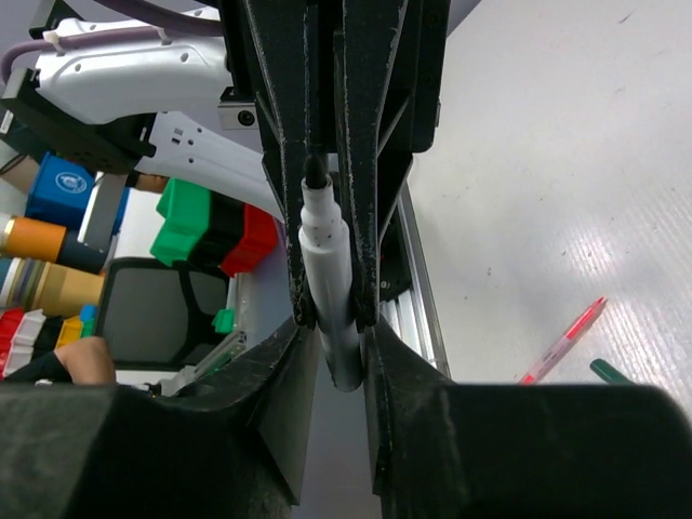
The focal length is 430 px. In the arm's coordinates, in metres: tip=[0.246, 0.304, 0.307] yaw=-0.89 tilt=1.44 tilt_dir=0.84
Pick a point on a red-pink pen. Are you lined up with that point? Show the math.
Red-pink pen: pixel (563, 345)
Where the gripper would land if lowered vertically: (665, 400)
Error right in the image ≈ -0.062 m
Error up in the image ≈ 0.054 m
Image right, in the arm's axes = (cos(yaw), sin(yaw)) = (cos(-0.89), sin(-0.89)) = (0.629, -0.777)
Image up, in the arm's axes = (-sin(yaw), cos(yaw)) = (0.777, 0.629)
Move = error right × image right + error up × image up = -0.062 × (0.629, -0.777) + 0.054 × (0.777, 0.629) = (0.003, 0.082) m
New position = tip + move = (0.246, 0.304) + (0.003, 0.082) = (0.249, 0.386) m
Length of the move = √(0.003² + 0.082²) = 0.082 m
Lined up (within 0.02 m)? 0.082 ≥ 0.02, so no
